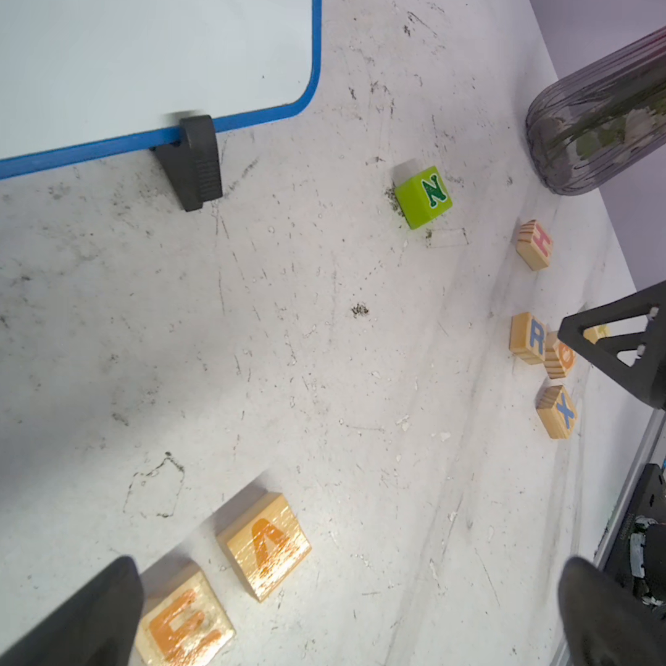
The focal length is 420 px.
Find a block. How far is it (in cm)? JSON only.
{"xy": [264, 542], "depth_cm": 17.9}
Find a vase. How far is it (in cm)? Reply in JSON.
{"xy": [631, 100], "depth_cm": 35.1}
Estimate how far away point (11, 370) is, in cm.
14.9
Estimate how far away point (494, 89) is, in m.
0.391
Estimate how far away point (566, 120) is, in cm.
38.8
